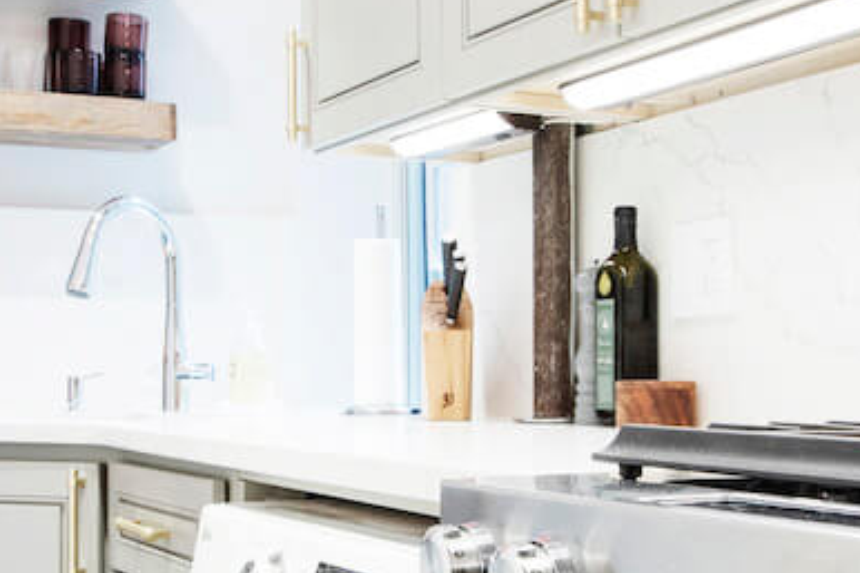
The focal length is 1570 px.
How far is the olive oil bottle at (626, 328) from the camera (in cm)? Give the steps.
Edge pixels: (616, 209), (614, 422)
True span ≈ 27.2 cm
Span in pixels = sqrt((616 - 614)^2 + (422 - 209)^2) = 213 px
Depth = focal length * true span / span in pixels = 1570 * 27.2 / 213 = 200.5 cm
